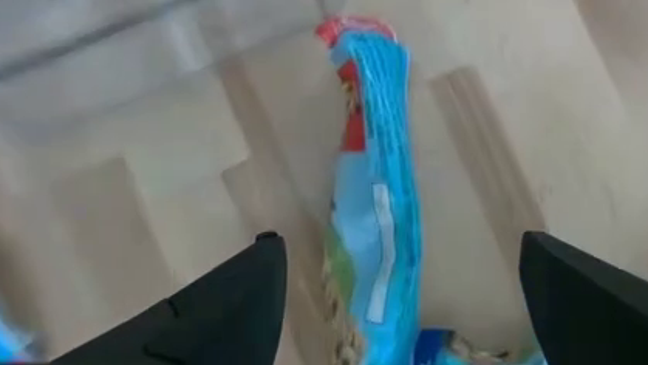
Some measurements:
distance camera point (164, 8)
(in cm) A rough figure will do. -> 19 cm.
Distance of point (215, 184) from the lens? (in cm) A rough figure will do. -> 18 cm.
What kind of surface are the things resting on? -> They are on a light tan surface that looks like wood.
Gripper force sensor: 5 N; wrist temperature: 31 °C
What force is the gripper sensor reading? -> The gripper force sensor reads 5 N.
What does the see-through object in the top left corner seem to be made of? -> Clear plastic
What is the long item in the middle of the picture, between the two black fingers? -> A mostly blue packet
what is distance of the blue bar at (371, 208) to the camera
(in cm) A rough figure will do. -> 16 cm.
